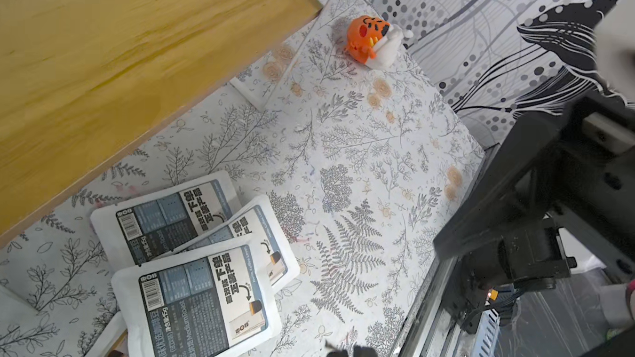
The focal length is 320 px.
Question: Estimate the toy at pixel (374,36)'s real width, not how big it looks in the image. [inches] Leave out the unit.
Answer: 3.4

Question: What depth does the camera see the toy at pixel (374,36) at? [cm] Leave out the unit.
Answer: 51.1

